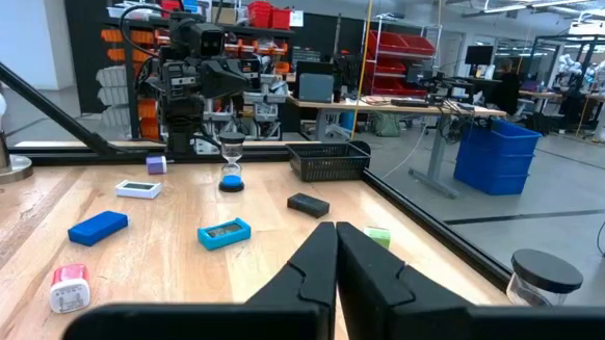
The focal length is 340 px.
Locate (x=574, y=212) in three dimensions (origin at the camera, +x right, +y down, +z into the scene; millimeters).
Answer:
(2289, 359, 2822)

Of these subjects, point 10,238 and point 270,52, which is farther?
point 270,52

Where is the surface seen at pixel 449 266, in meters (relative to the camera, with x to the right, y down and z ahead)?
(0.188, 0.124, 0.429)

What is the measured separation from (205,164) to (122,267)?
37.2 cm

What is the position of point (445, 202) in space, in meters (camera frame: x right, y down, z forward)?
(1.202, 0.272, 2.835)

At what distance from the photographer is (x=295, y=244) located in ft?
1.470

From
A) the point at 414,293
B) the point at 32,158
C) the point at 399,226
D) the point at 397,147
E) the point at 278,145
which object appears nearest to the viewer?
the point at 414,293

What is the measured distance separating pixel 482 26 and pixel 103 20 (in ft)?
16.625

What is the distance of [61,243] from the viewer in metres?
0.407

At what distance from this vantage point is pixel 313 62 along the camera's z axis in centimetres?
227.3

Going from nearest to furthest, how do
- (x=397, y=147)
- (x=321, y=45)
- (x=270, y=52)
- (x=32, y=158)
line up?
(x=32, y=158)
(x=270, y=52)
(x=397, y=147)
(x=321, y=45)

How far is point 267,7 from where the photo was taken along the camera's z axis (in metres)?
2.180

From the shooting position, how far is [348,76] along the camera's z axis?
12.149 ft

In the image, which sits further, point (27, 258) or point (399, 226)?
point (399, 226)

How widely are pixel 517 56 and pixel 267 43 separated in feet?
14.736

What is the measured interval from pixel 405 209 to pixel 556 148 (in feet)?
18.526

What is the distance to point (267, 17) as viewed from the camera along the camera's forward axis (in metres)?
2.193

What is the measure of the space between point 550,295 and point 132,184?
0.574 metres

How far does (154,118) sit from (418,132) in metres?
3.790

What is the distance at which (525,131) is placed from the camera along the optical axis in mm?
3015

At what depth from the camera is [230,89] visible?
54.3 centimetres

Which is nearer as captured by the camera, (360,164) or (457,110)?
(360,164)

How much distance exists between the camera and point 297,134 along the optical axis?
13.077ft
